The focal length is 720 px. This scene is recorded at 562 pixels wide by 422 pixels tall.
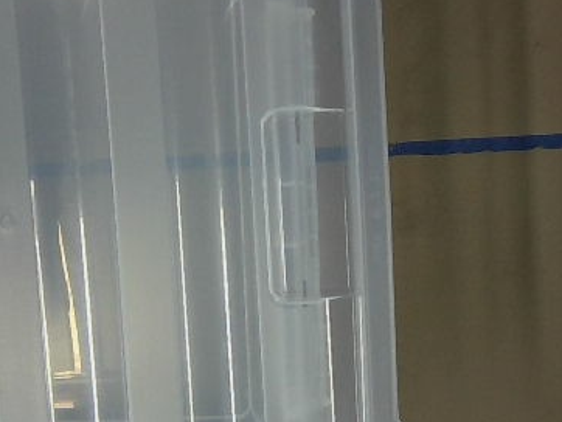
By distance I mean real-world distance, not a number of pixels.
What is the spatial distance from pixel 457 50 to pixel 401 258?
146 millimetres

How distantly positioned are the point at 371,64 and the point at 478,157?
0.646 feet

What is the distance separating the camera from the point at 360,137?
1.054 feet

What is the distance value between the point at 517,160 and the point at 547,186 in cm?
2.7

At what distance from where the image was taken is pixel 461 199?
0.49 meters

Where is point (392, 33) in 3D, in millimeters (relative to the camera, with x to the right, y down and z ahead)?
(75, -120, 483)

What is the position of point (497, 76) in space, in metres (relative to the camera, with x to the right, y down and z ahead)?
(0.146, -0.091, 0.481)

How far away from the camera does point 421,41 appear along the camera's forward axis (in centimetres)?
48.2

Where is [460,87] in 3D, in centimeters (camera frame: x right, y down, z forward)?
(12.1, -8.4, 48.3)

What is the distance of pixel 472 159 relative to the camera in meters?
0.49

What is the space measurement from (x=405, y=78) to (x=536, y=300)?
7.00 inches

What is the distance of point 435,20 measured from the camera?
1.575 ft

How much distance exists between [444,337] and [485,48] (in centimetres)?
20.0

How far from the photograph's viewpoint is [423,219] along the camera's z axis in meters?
0.49

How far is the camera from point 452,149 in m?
0.49

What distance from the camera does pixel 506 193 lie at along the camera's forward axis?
1.597ft

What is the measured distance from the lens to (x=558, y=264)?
488 mm
